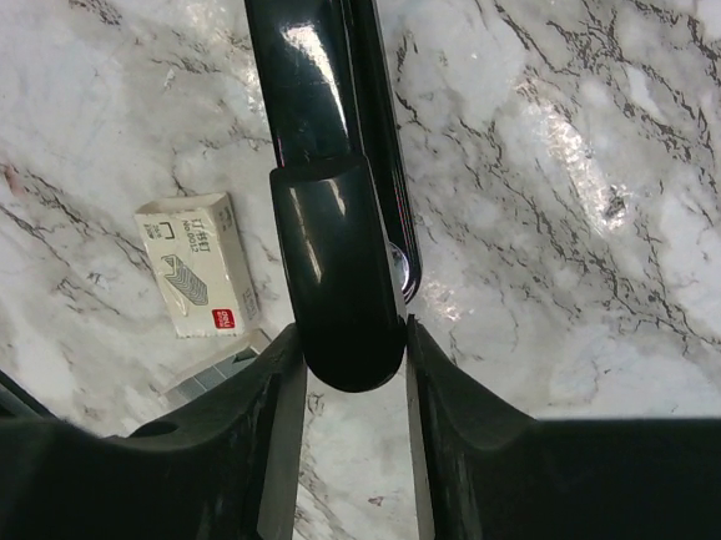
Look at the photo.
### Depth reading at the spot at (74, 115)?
18.1 cm.

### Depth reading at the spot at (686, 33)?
14.3 cm.

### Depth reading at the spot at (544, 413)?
21.3 cm.

